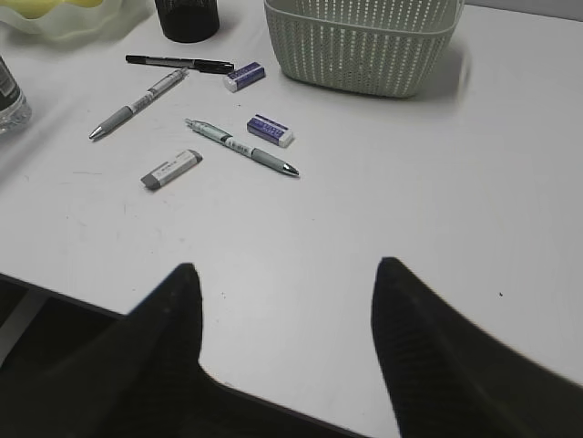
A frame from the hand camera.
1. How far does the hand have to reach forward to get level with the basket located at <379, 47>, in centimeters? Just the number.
37.5
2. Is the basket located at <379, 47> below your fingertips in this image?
no
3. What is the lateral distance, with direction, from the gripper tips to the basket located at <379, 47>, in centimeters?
right: 9.9
